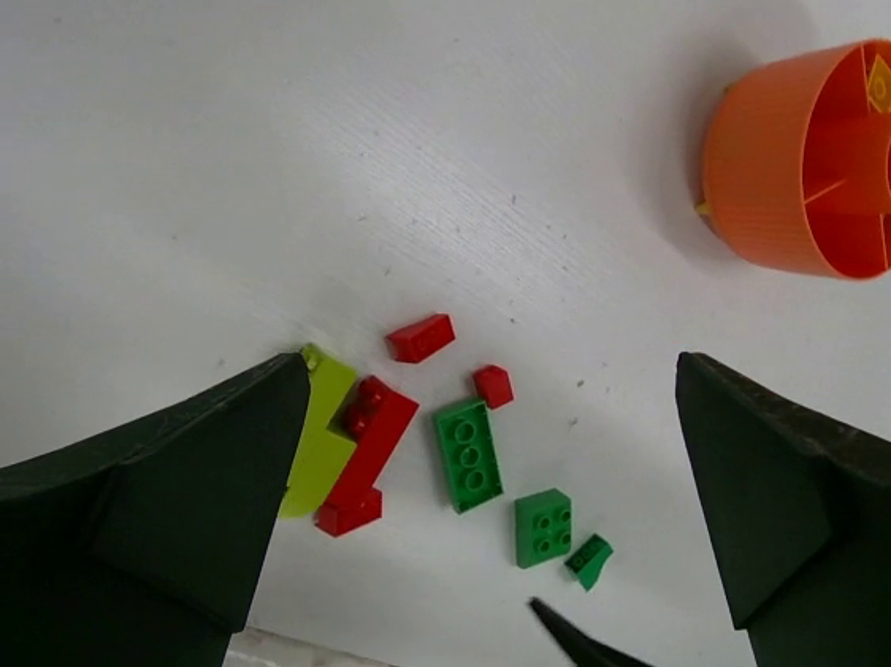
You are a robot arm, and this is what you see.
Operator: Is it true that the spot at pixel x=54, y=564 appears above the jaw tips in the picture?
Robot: no
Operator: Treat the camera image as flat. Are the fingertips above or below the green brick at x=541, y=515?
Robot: above
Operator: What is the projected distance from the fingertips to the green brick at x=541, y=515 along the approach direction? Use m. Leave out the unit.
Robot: 0.057
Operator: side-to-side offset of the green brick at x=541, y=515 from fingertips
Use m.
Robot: 0.025 to the right
